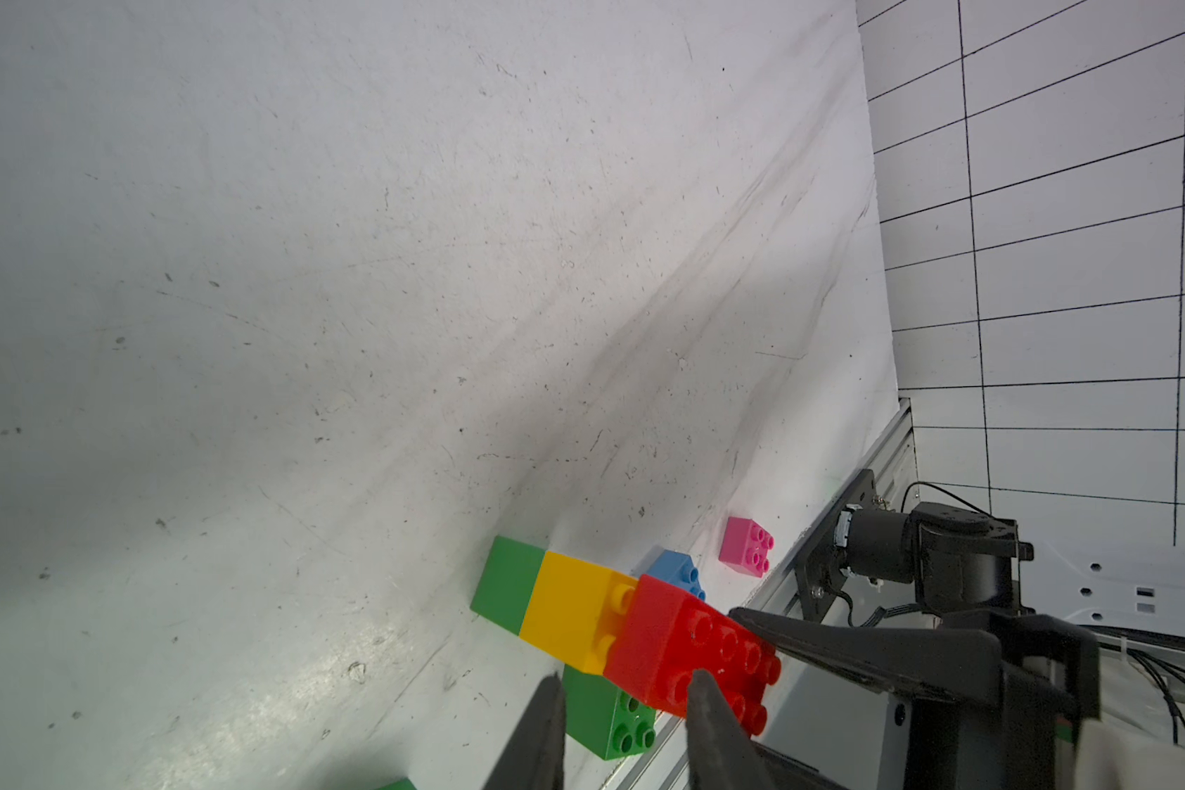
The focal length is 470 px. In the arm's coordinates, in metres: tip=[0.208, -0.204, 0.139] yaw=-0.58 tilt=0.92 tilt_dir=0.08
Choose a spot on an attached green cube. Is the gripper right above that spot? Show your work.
Attached green cube: at (507, 584)
Going straight down, the gripper lands at: (378, 577)
Gap right in the image ≈ 0.041 m
Gap up in the image ≈ -0.006 m
Image right, in the arm's axes = (cos(yaw), sin(yaw)) = (cos(-0.58), sin(-0.58)) = (0.836, -0.548)
Image up, in the arm's axes = (-sin(yaw), cos(yaw)) = (0.548, 0.836)
Move = gap right × image right + gap up × image up = 0.041 × (0.836, -0.548) + (-0.006) × (0.548, 0.836) = (0.031, -0.027) m
Target = tip + move = (0.208, -0.204) + (0.031, -0.027) = (0.239, -0.231) m
Length of the move = √(0.031² + (-0.027)²) = 0.041 m
Lined up (within 0.02 m)? 0.041 ≥ 0.02, so no
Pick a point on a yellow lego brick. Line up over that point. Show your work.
Yellow lego brick: at (581, 593)
Going straight down, the gripper lands at: (378, 577)
Gap right in the image ≈ 0.042 m
Gap up in the image ≈ -0.001 m
Image right, in the arm's axes = (cos(yaw), sin(yaw)) = (cos(-0.58), sin(-0.58)) = (0.836, -0.548)
Image up, in the arm's axes = (-sin(yaw), cos(yaw)) = (0.548, 0.836)
Move = gap right × image right + gap up × image up = 0.042 × (0.836, -0.548) + (-0.001) × (0.548, 0.836) = (0.035, -0.024) m
Target = tip + move = (0.208, -0.204) + (0.035, -0.024) = (0.243, -0.228) m
Length of the move = √(0.035² + (-0.024)²) = 0.042 m
Lined up before the move (within 0.02 m)? 0.042 ≥ 0.02, so no
